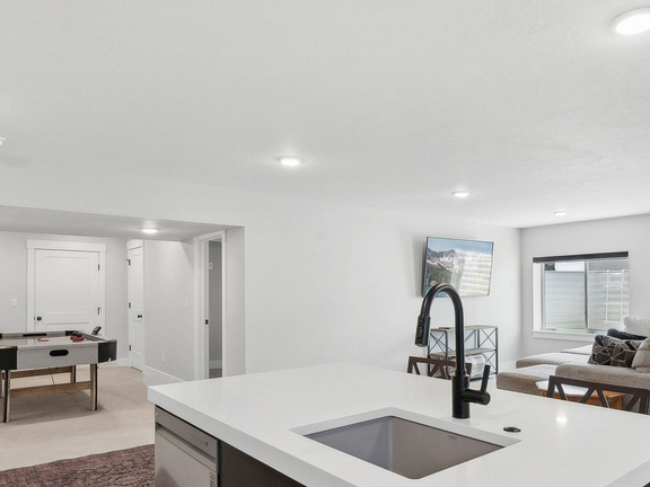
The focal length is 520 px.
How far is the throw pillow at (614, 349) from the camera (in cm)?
438.7
